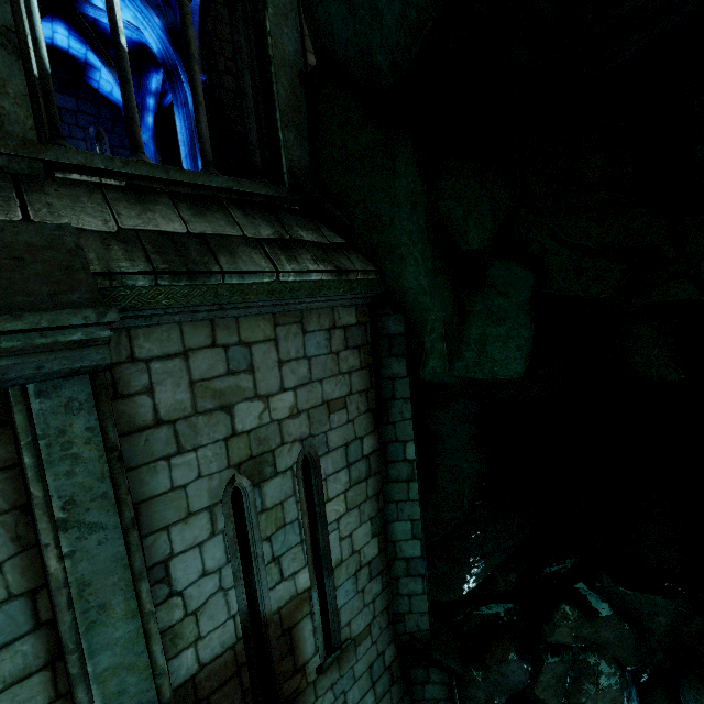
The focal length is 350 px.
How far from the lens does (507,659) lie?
440 inches

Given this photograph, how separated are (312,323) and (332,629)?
14.2 ft

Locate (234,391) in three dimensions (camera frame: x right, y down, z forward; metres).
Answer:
(-1.29, 0.43, 3.87)

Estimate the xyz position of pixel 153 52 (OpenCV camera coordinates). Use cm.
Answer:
(-436, -658, 772)

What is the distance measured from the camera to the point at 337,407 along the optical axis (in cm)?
491

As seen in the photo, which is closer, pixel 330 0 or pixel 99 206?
pixel 99 206

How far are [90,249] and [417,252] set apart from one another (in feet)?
11.7

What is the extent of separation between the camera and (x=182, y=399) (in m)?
3.50

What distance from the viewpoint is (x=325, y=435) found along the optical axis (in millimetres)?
4770

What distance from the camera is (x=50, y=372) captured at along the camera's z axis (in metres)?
2.32

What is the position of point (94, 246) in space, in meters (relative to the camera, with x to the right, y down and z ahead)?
(-2.17, -0.88, 2.96)

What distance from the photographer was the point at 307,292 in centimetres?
425

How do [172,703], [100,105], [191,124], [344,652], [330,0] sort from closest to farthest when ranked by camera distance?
[172,703] < [330,0] < [344,652] < [191,124] < [100,105]

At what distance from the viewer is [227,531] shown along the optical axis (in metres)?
3.84

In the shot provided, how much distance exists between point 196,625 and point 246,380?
2.57m

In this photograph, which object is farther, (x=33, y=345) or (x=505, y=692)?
(x=505, y=692)

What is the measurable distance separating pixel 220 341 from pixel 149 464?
1350 millimetres

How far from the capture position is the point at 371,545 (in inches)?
215

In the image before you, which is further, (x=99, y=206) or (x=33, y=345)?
(x=99, y=206)

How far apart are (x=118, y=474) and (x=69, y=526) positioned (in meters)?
0.42

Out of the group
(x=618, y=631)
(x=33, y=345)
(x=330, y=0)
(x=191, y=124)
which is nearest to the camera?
(x=33, y=345)

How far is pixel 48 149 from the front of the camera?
319 centimetres

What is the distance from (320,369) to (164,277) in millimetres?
2177
